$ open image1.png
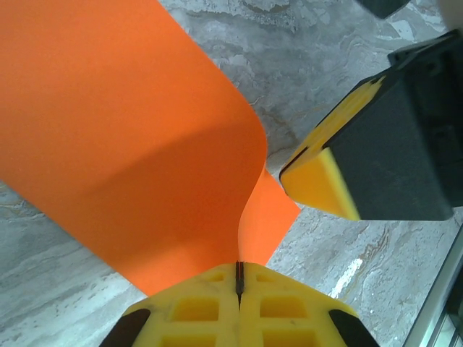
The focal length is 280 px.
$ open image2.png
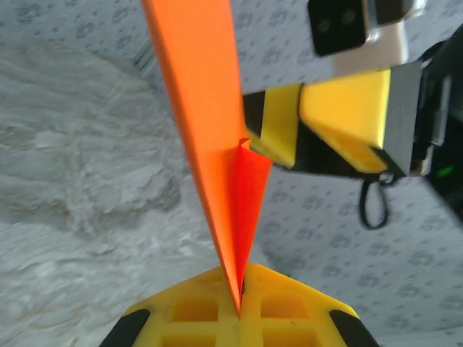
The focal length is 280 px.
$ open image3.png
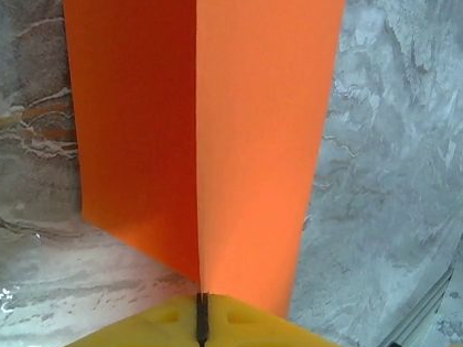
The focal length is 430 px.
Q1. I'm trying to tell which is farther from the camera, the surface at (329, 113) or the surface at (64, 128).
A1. the surface at (329, 113)

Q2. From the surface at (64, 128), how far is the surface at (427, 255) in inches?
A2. 17.7 in

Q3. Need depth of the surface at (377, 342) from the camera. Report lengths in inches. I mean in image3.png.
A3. 17.0 in

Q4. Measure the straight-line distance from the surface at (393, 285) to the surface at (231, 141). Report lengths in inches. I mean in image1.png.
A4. 7.2 in

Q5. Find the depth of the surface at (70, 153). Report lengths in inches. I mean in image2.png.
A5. 17.9 in

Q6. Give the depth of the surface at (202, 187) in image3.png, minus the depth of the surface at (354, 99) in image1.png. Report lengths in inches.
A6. -2.0 in

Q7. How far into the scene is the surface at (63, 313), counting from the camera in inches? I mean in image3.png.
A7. 4.2 in

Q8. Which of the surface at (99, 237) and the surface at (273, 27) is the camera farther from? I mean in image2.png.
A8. the surface at (273, 27)

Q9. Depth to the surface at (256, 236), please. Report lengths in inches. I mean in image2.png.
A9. 30.6 in

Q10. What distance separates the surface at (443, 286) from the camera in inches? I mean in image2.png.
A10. 24.3 in

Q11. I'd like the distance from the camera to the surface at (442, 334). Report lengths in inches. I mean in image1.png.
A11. 10.2 in

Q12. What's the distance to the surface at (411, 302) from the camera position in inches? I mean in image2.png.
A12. 25.5 in

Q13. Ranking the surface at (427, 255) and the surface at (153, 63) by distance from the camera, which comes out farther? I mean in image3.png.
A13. the surface at (427, 255)

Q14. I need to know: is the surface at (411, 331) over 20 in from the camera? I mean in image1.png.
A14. no

